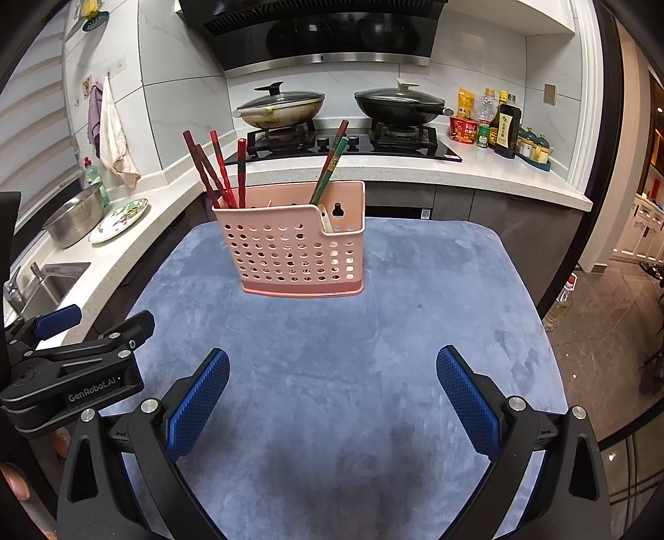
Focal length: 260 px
Out of the point at (x=417, y=411) and the basket at (x=291, y=249), closest to the camera is the point at (x=417, y=411).
Out of the point at (x=318, y=302) and the point at (x=283, y=154), closest to the camera is the point at (x=318, y=302).
Out of the point at (x=240, y=350) and the point at (x=204, y=196), closest to the camera is the point at (x=240, y=350).
Out of the point at (x=211, y=268) and the point at (x=489, y=350), closest to the camera is the point at (x=489, y=350).
Measured in 3D, the distance from the point at (x=417, y=411) to the basket at (x=291, y=249) is 23.6 cm.
